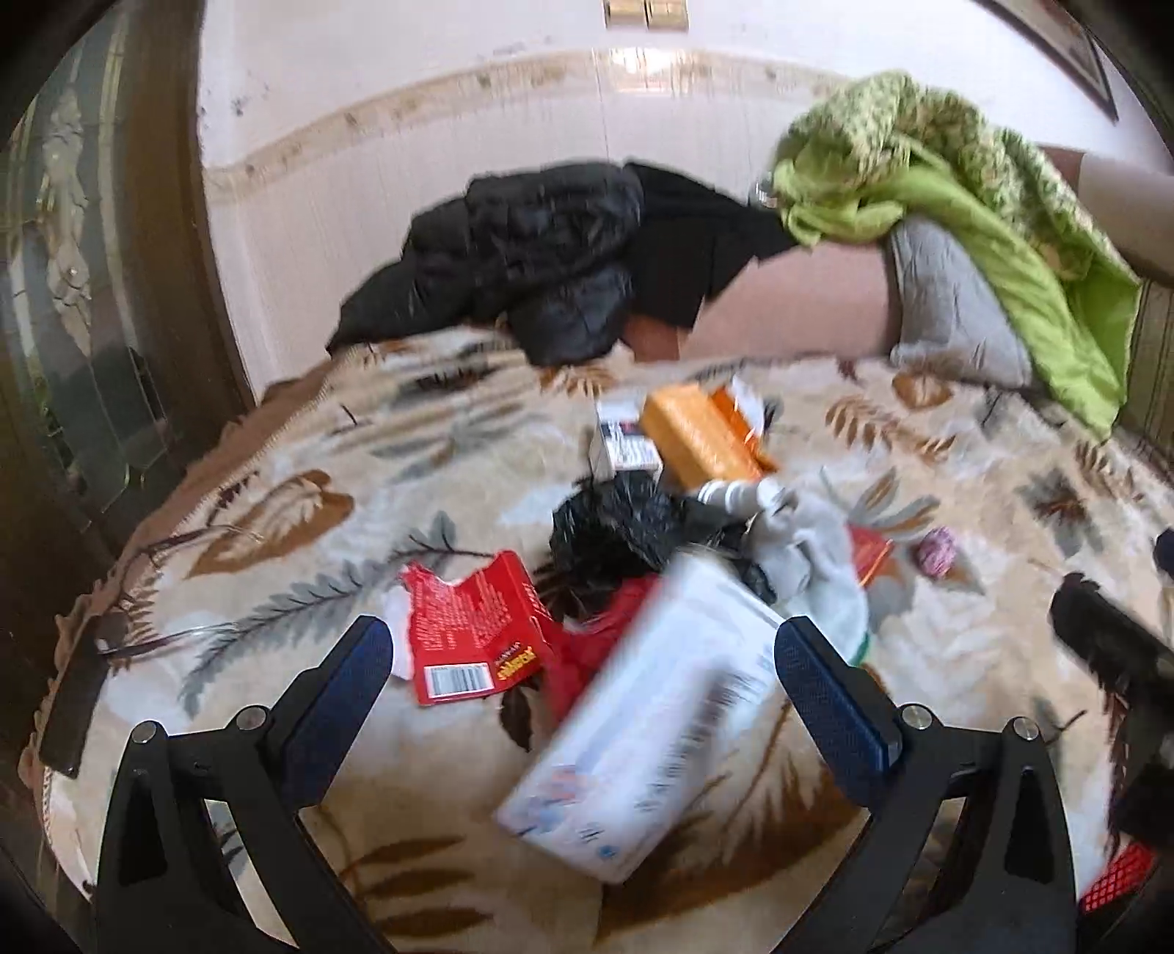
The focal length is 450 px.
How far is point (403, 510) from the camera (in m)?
0.316
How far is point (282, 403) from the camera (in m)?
0.537
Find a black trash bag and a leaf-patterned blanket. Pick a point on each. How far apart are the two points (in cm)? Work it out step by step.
Black trash bag: pixel (621, 528), depth ≈ 19.7 cm
Leaf-patterned blanket: pixel (434, 452), depth ≈ 40.8 cm
Gap in the image plane ≈ 16.6 cm
Depth gap = 40.8 - 19.7 = 21.1 cm
Straight-line distance = sqrt(gap in the image plane^2 + depth gap^2) = sqrt(16.6^2 + 21.1^2) = 26.8 cm
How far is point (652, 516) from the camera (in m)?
0.204
